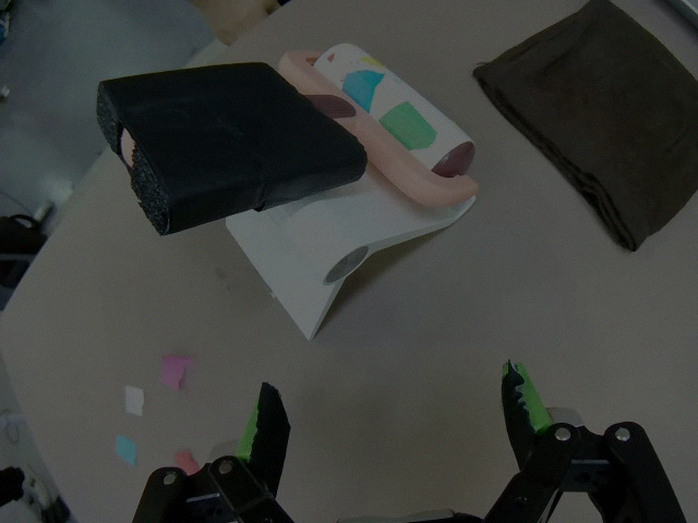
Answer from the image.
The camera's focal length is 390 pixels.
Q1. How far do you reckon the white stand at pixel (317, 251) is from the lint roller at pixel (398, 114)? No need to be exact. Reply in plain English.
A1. The direct distance between the white stand at pixel (317, 251) and the lint roller at pixel (398, 114) works out to 87 mm.

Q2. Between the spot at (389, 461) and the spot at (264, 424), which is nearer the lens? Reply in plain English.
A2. Weighing the spot at (264, 424) against the spot at (389, 461) for camera distance, the nearer is the spot at (264, 424).

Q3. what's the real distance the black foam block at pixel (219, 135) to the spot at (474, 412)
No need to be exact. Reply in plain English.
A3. The spot at (474, 412) lies at a distance from the black foam block at pixel (219, 135) of about 201 mm.

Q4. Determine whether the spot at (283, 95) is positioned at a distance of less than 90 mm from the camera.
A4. No.

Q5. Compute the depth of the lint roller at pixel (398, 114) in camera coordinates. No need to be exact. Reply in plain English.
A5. The camera depth at the lint roller at pixel (398, 114) is 185 mm.

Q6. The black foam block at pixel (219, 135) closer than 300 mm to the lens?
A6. Yes.

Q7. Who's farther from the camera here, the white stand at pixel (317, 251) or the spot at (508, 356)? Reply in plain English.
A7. Of the white stand at pixel (317, 251) and the spot at (508, 356), the one farther from the camera is the spot at (508, 356).

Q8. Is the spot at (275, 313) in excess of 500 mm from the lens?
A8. No.

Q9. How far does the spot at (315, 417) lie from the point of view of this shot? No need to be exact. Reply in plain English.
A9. The spot at (315, 417) lies at roughly 240 mm from the camera.

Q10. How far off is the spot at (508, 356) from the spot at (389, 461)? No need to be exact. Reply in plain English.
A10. A string stretched from the spot at (389, 461) to the spot at (508, 356) would measure 98 mm.

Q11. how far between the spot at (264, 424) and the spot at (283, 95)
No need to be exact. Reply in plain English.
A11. The real-world distance between the spot at (264, 424) and the spot at (283, 95) is approximately 131 mm.

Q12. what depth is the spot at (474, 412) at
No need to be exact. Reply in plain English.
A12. Measured from the camera, the spot at (474, 412) is 222 mm away.

